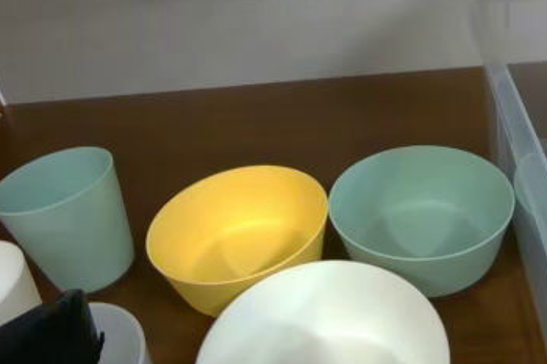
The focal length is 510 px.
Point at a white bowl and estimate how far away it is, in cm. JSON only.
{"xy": [327, 346], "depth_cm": 28.4}
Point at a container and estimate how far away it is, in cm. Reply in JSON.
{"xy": [236, 228], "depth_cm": 38.8}
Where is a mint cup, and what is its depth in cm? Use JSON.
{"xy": [424, 199], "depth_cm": 38.9}
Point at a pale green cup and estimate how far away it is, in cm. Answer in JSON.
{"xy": [80, 244], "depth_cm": 32.6}
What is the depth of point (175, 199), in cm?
35.5
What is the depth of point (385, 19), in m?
0.595
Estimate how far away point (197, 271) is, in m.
0.356
